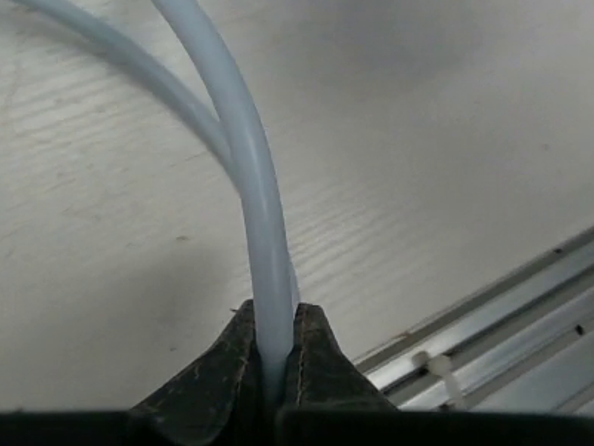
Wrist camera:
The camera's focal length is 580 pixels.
**Question:** which one is more distant the spot at pixel [219, 188] or the spot at pixel [535, 165]
**Answer:** spot at pixel [535, 165]

**Question:** which one is more distant the spot at pixel [119, 123] or the spot at pixel [495, 185]
**Answer:** spot at pixel [495, 185]

**Question:** which one is more distant the spot at pixel [80, 31] or the spot at pixel [526, 27]
**Answer:** spot at pixel [526, 27]

**Question:** Guess how far the spot at pixel [428, 308] is from the lens. Use meters. Leave out the unit.
**Answer:** 0.230

**Question:** Length of the straight line joining the spot at pixel [80, 31] and the spot at pixel [495, 185]? Use meters. Leave out the unit.
**Answer:** 0.164

